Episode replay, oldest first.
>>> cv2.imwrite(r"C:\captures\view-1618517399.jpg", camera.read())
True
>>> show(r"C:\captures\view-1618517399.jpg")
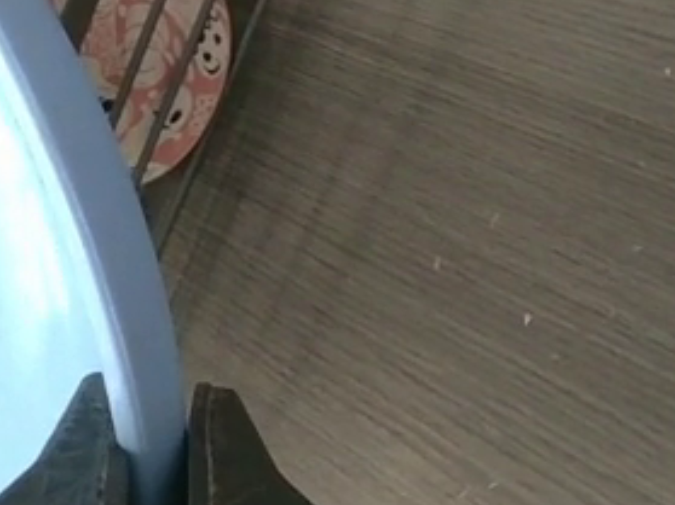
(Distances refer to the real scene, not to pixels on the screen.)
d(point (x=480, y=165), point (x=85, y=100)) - 9.2 inches.
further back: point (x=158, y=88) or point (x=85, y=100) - Point (x=158, y=88).
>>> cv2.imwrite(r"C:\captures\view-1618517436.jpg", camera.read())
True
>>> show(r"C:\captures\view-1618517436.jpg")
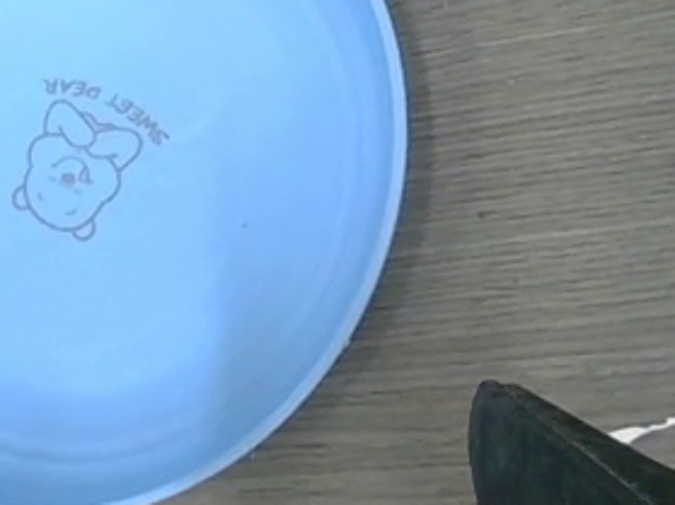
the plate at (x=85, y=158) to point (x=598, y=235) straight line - 5.7 inches.
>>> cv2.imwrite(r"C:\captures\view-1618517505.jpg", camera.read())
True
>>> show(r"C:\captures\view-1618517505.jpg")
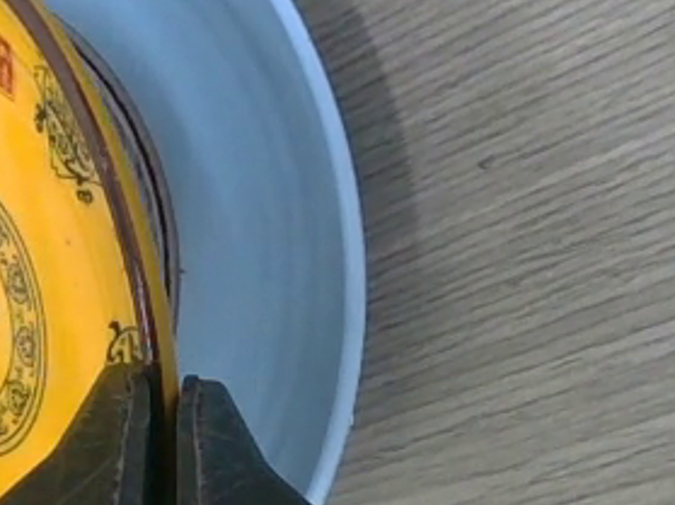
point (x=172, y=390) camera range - 5.3 inches.
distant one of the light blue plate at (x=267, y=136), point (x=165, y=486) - The light blue plate at (x=267, y=136).
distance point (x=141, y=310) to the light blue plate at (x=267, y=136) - 2.3 inches.
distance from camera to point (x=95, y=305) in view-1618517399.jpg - 4.2 inches.
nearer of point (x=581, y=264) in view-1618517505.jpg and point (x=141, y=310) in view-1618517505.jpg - Point (x=141, y=310) in view-1618517505.jpg.
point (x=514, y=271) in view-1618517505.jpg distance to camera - 7.8 inches.
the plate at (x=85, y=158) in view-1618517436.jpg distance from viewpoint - 11.9 inches.
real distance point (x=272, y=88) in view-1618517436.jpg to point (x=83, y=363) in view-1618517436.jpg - 3.7 inches.
